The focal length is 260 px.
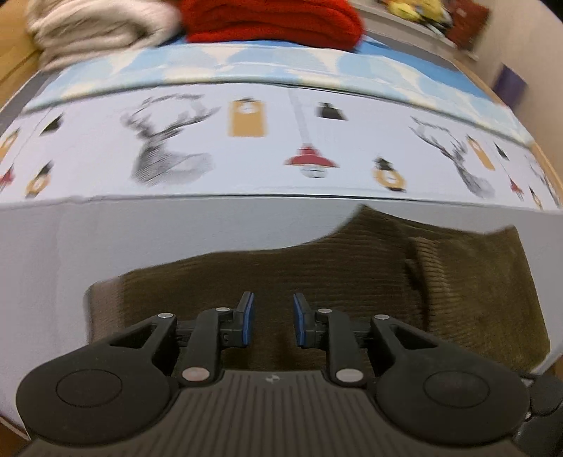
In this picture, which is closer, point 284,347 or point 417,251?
point 284,347

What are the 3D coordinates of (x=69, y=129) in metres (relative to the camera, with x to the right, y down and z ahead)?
(-0.419, -0.214, 0.381)

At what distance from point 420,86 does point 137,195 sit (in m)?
0.853

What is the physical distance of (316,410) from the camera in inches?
1.88

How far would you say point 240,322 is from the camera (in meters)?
0.101

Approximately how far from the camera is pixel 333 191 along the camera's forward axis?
1.200ft

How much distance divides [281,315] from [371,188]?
24.7 cm

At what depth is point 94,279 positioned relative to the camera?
0.831 ft

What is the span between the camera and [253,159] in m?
0.380

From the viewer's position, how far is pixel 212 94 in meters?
0.465

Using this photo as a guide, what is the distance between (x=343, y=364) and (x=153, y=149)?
40.7 cm

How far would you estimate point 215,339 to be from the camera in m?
0.078

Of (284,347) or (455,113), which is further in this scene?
(455,113)

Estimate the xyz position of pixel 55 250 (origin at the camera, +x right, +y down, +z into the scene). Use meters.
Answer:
(-0.294, 0.021, 0.261)

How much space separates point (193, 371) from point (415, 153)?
0.531 meters

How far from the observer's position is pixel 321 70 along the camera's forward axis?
58.1 centimetres

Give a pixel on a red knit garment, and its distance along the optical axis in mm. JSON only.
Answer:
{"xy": [274, 21], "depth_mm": 585}

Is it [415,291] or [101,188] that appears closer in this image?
[415,291]
